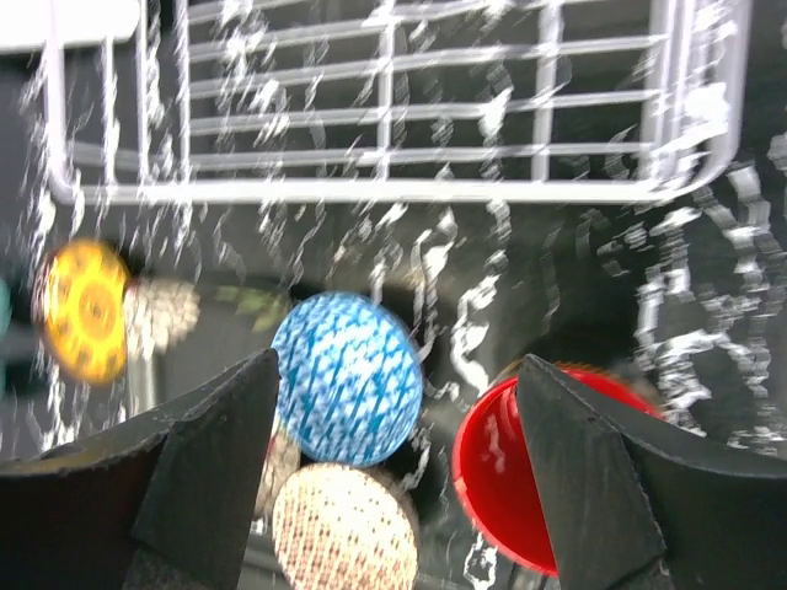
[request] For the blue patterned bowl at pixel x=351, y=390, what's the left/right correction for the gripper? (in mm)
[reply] 30 millimetres left
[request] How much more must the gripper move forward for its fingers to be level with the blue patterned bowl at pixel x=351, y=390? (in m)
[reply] ~0.085 metres
